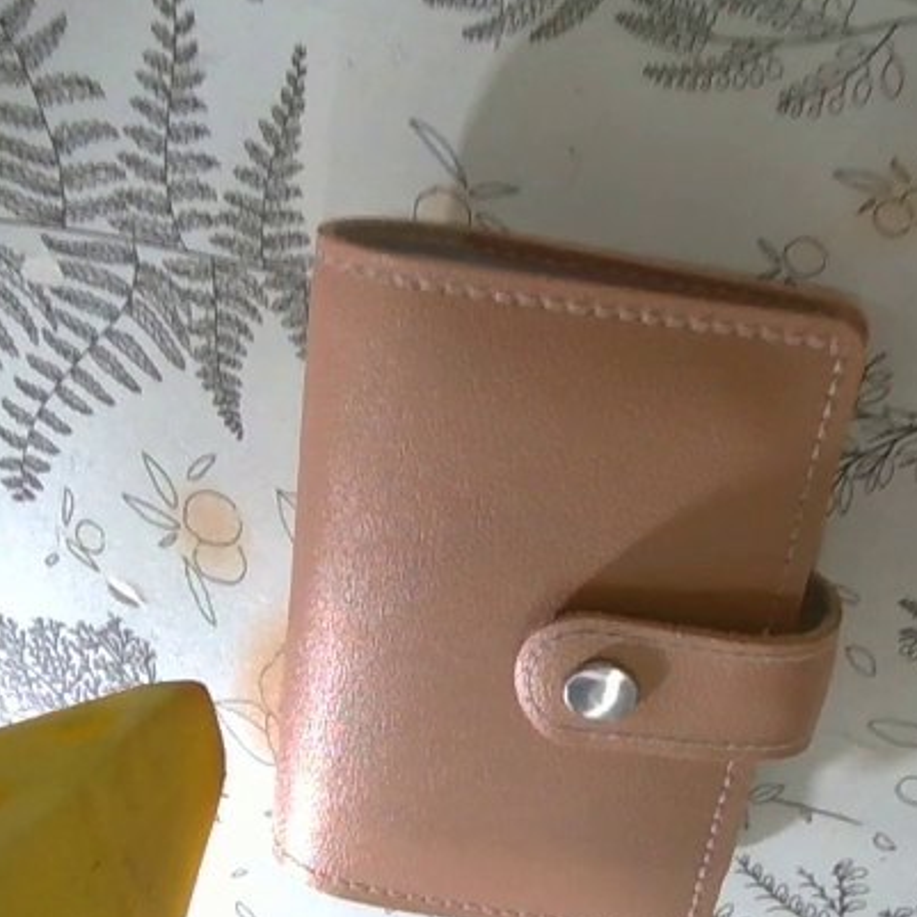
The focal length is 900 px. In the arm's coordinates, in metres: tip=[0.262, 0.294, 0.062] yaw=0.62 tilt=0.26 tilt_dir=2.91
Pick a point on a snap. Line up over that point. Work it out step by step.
Snap: at (600, 689)
Spot straight below the gripper: (611, 611)
Error right in the image: about -0.001 m
Error up in the image: about -0.010 m
Image right, in the arm's axes = (cos(yaw), sin(yaw)) = (cos(0.62), sin(0.62)) = (0.814, 0.581)
Image up, in the arm's axes = (-sin(yaw), cos(yaw)) = (-0.581, 0.814)
Move = error right * image right + error up * image up = -0.001 * (0.814, 0.581) + (-0.010) * (-0.581, 0.814) = (0.005, -0.009) m
Goal = tip + move = (0.262, 0.294) + (0.005, -0.009) = (0.267, 0.285) m
Length of the move = sqrt(0.005^2 + (-0.009)^2) = 0.010 m
Lined up before the move (within 0.02 m)? 0.010 < 0.02, so yes
